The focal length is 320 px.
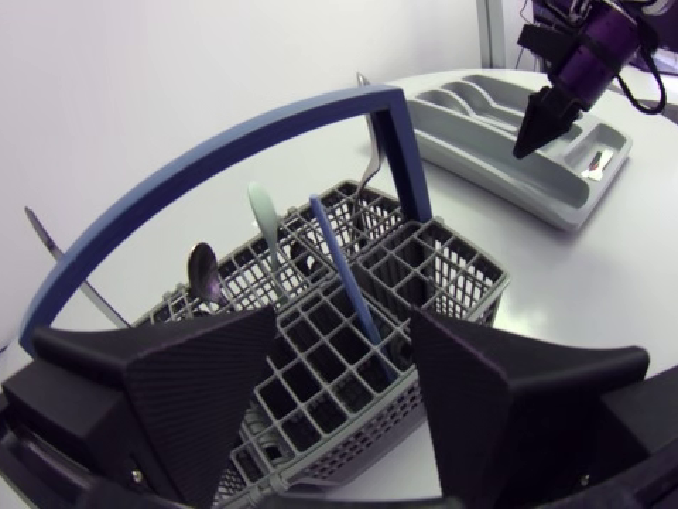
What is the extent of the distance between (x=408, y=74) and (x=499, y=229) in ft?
2.42

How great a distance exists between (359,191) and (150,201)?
14.9cm

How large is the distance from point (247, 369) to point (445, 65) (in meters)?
1.14

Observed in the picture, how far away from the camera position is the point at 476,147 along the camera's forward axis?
1.381ft

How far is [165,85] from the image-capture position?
1.614 feet

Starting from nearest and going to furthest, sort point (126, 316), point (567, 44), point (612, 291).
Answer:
point (567, 44)
point (612, 291)
point (126, 316)

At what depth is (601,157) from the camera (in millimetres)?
350

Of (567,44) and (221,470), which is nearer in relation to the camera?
(221,470)

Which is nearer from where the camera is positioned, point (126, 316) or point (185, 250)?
point (126, 316)

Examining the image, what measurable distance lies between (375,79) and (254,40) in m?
0.37

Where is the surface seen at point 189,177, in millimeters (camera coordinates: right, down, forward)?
(-52, -25, 100)

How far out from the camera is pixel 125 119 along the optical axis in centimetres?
47.0

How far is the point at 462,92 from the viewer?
519mm

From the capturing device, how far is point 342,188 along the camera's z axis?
0.795 ft

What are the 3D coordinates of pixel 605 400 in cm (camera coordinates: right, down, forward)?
(4.0, 2.4, 3.2)

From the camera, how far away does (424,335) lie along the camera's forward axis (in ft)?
0.29

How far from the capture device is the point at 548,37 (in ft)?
0.65

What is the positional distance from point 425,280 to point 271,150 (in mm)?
521

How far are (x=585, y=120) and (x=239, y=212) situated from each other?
574 millimetres

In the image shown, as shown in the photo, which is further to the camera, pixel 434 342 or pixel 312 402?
pixel 312 402

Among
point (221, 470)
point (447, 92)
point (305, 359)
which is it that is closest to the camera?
point (221, 470)

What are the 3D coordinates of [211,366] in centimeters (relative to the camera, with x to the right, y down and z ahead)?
(-3.0, 2.7, 6.9)

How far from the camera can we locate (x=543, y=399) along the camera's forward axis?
0.128ft
